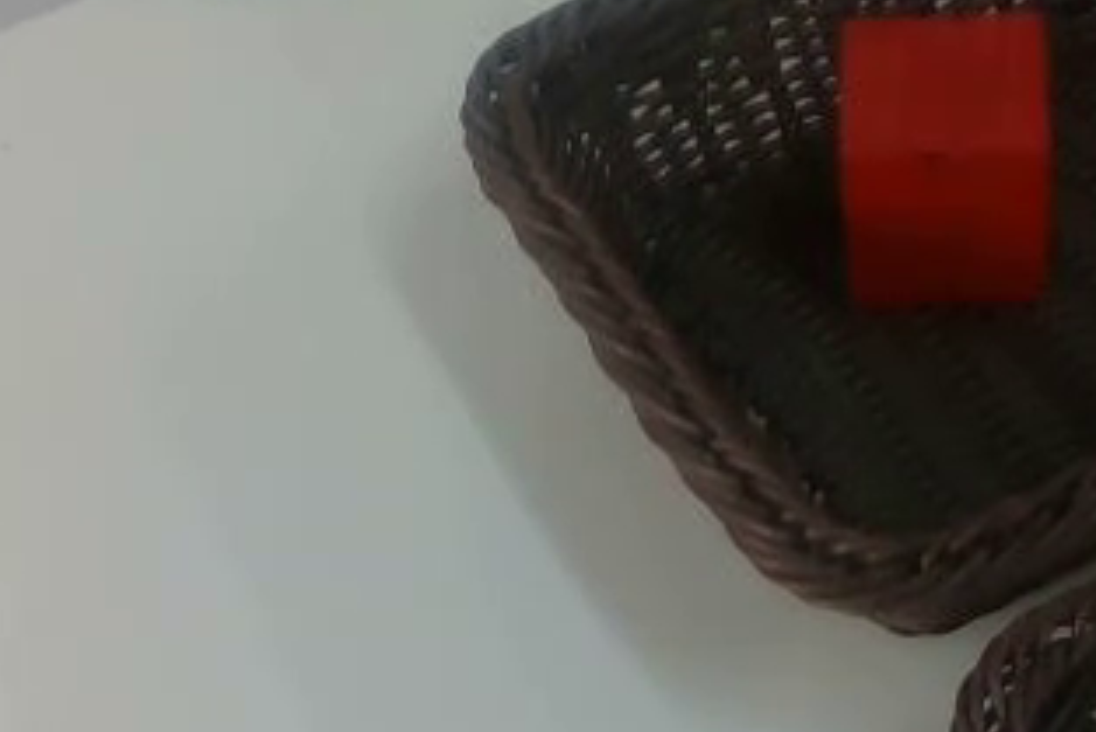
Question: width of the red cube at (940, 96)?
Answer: 4.8 cm

